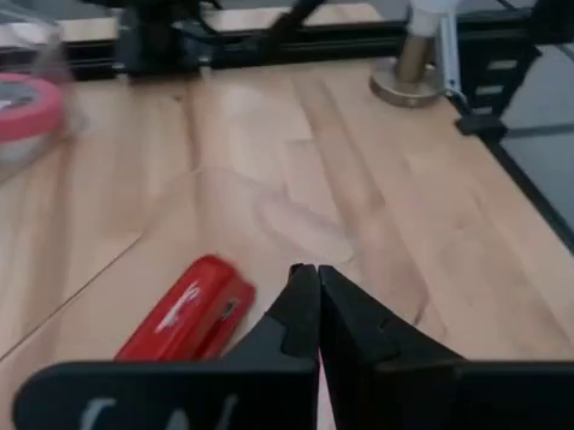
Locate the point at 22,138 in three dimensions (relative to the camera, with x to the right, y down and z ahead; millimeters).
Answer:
(-277, -80, 402)

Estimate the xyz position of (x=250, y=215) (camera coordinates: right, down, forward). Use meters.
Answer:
(-0.035, 0.001, 0.373)

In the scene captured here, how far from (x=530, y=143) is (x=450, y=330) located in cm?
186.9

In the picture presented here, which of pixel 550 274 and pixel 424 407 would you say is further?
pixel 550 274

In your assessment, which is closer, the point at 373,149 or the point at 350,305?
the point at 350,305

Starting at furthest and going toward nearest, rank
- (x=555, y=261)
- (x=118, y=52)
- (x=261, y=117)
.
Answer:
1. (x=118, y=52)
2. (x=261, y=117)
3. (x=555, y=261)

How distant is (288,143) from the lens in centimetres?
44.2

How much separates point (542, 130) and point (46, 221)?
2.179m

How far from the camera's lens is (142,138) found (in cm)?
43.9

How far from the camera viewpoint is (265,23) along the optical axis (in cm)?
61.0

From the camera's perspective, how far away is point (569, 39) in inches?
24.93

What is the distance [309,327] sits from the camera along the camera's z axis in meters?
0.070

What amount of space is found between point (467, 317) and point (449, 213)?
0.369 feet

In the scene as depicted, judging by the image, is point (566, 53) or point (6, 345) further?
point (566, 53)

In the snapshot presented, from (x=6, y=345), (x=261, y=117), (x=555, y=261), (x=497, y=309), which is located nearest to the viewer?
(x=6, y=345)

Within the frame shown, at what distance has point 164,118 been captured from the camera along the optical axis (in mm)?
464

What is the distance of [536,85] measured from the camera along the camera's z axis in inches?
85.97

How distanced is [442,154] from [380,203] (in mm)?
113

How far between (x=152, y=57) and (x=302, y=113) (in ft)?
0.698

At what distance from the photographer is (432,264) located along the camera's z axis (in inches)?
13.54

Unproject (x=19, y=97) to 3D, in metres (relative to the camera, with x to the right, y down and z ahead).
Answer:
(-0.282, -0.124, 0.406)

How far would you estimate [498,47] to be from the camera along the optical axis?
59.9cm

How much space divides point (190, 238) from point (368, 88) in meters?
0.322
